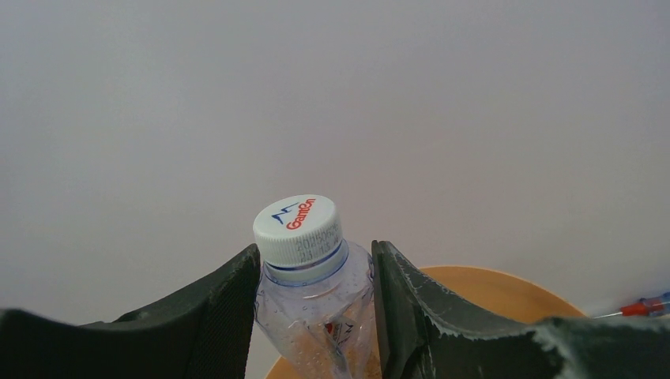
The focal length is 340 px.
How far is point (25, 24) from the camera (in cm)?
29.0
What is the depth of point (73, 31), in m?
0.29
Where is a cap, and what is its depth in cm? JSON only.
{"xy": [296, 225], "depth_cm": 12.5}
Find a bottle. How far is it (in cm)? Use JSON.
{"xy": [314, 305], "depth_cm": 12.6}
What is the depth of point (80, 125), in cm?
33.1
